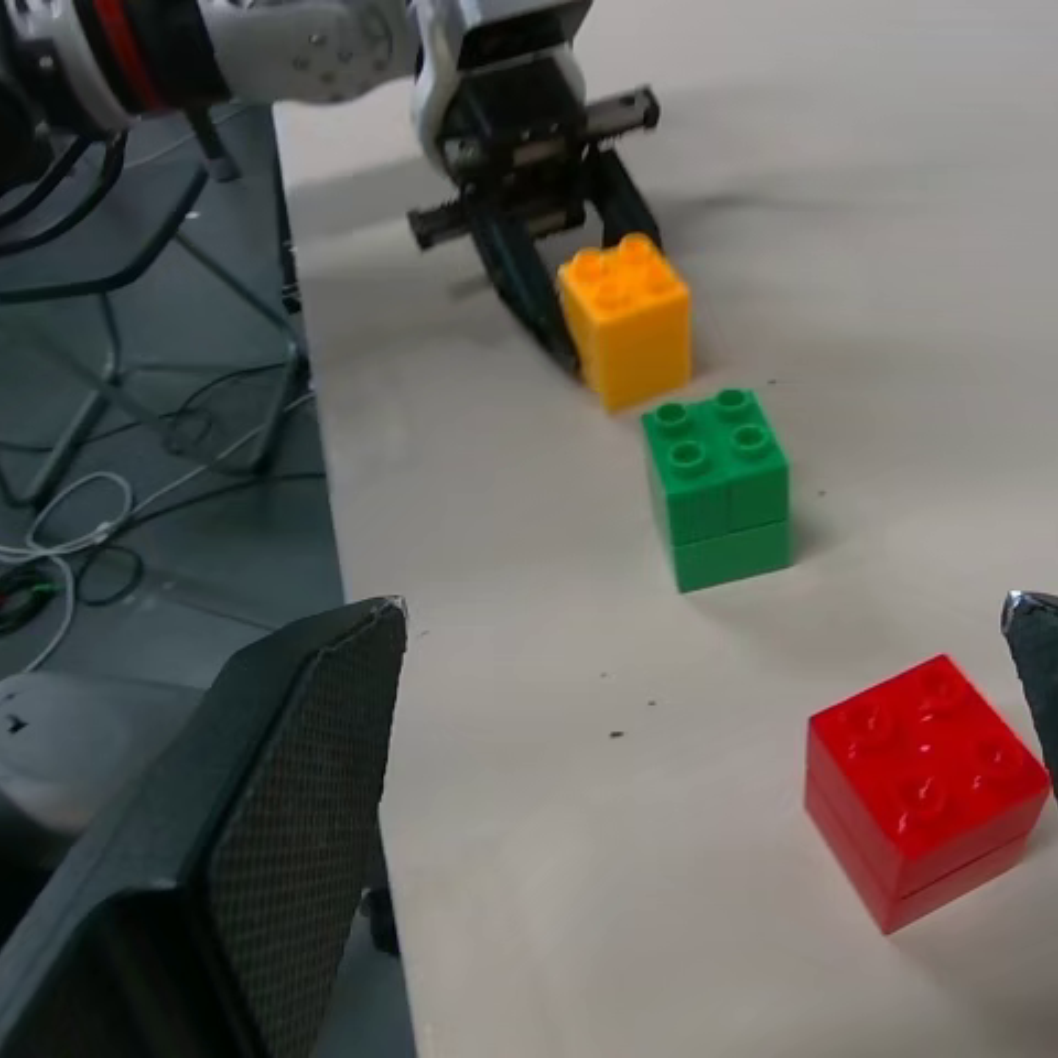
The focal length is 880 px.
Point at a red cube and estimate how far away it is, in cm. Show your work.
Location: (926, 785)
Opposite edges: (867, 690), (978, 876)
Apparent size = √((978 - 867)² + (876 - 690)²) = 217 px
True size ≈ 3.9 cm
Distance from the camera = focal length × true size / apparent size = 880 × 3.9 / 217 = 15.8 cm
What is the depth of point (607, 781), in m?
0.19
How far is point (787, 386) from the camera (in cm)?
27.5
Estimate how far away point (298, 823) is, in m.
0.07
